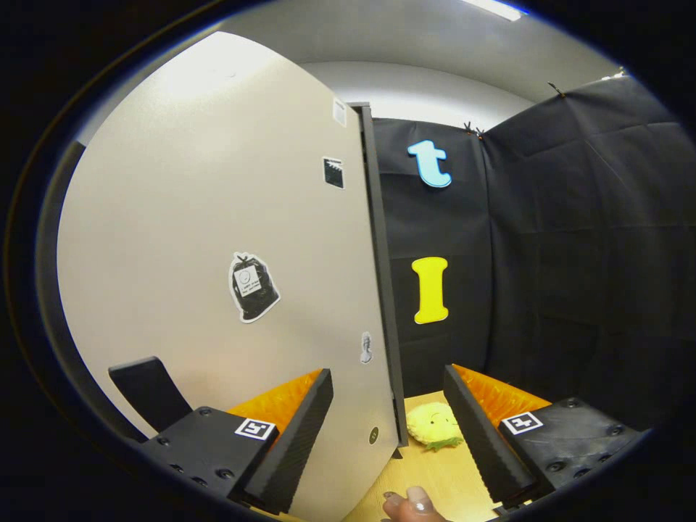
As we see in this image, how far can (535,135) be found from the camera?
60.6 cm

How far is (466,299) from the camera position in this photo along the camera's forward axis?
95.1 centimetres

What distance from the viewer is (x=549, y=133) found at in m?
0.529

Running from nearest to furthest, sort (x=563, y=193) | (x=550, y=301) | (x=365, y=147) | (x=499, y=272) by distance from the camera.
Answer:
1. (x=365, y=147)
2. (x=563, y=193)
3. (x=550, y=301)
4. (x=499, y=272)

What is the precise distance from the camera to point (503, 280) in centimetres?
90.3

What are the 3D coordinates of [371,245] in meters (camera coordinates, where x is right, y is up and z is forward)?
(0.035, 0.027, 0.355)

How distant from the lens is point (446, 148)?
0.956 m

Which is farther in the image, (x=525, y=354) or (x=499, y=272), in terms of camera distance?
(x=499, y=272)

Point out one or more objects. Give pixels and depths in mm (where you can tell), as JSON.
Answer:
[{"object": "largest", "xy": [252, 287]}, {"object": "yellow plush slipper", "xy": [433, 425], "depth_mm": 477}, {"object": "wooden table", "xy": [436, 471]}]

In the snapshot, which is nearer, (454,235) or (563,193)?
(563,193)

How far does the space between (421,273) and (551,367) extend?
73.3 centimetres

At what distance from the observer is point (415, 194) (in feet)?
3.060

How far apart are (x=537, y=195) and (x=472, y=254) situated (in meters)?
0.428

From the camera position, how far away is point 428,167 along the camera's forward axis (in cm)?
93.2

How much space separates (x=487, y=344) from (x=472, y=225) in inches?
26.81

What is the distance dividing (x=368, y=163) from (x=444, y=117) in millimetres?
1044

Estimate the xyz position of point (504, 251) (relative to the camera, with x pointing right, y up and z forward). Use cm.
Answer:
(69.5, 5.4, 89.5)

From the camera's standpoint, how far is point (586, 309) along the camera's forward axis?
1.543 feet
